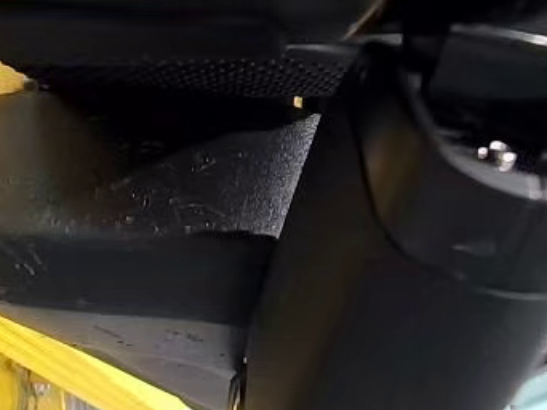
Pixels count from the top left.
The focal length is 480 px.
Question: Looking at this photo, what's the depth of point [546, 176]? (in cm) Leave out the unit.
Answer: 6.7

Question: What depth would a depth sensor at the camera report for point [114, 228]? (in cm) Leave out the unit.
Answer: 8.1

Question: Guess how far point [67, 5] is from the lens. (in cm) Leave out the unit.
Answer: 6.5

